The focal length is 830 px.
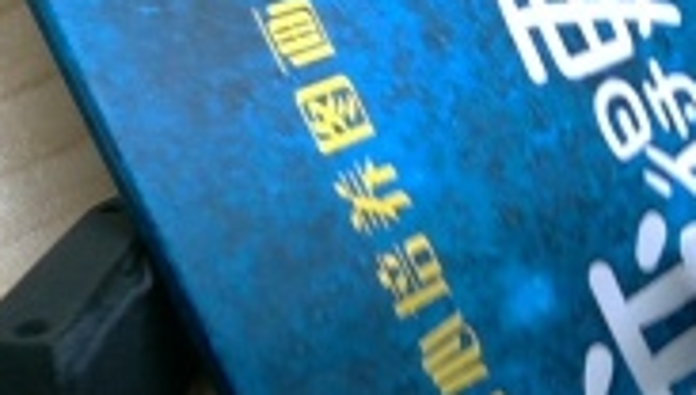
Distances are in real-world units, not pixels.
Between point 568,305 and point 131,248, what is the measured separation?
0.150 ft

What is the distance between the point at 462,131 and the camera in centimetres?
8.8

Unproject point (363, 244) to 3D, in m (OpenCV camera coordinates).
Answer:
(0.002, 0.005, 0.081)

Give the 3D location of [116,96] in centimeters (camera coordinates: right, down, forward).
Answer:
(-2.1, -0.9, 7.5)

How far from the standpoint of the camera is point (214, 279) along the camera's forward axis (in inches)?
2.93

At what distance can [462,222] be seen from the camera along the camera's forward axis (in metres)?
0.085

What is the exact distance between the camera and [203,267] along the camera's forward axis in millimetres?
74

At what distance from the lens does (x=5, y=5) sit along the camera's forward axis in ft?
0.352

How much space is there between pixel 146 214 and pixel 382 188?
0.076 ft

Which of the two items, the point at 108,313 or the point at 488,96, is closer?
the point at 108,313

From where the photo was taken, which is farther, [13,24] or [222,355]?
[13,24]

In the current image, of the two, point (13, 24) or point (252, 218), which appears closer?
point (252, 218)

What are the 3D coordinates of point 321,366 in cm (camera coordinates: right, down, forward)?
(-0.2, 1.6, 7.6)

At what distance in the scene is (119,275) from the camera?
0.243 ft

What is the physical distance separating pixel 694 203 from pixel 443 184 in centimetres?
3.5

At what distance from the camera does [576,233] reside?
91 mm

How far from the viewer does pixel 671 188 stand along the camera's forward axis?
0.320ft

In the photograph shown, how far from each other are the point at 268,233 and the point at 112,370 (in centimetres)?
1.8

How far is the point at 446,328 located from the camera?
0.268ft
